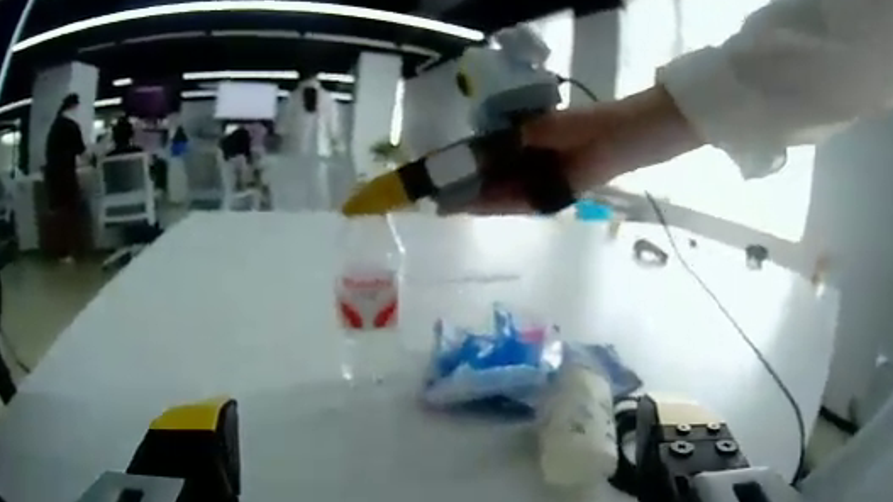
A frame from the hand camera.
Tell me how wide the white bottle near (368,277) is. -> 1.8 in
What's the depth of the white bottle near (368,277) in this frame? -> 10.0 in
